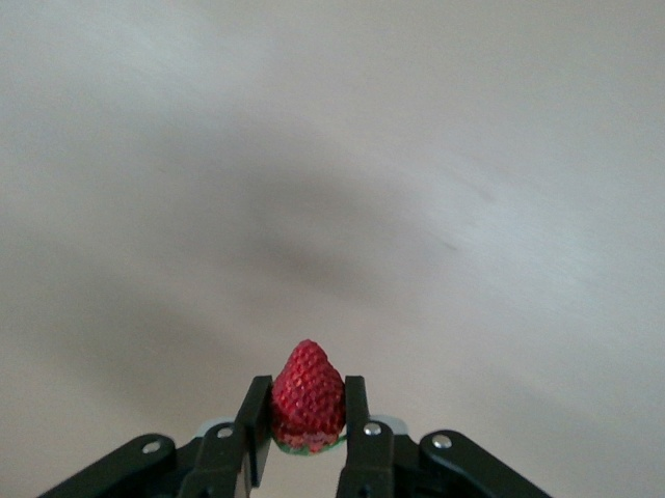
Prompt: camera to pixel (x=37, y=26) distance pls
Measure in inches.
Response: 13.2 inches.

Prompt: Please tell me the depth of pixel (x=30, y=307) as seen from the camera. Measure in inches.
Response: 14.5 inches.

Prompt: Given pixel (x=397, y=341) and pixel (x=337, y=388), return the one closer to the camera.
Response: Pixel (x=337, y=388).

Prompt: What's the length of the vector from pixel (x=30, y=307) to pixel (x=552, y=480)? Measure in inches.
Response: 18.7 inches.

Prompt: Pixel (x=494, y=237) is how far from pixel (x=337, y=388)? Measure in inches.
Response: 8.1 inches.

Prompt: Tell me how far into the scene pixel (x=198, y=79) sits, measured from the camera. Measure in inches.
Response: 12.7 inches.

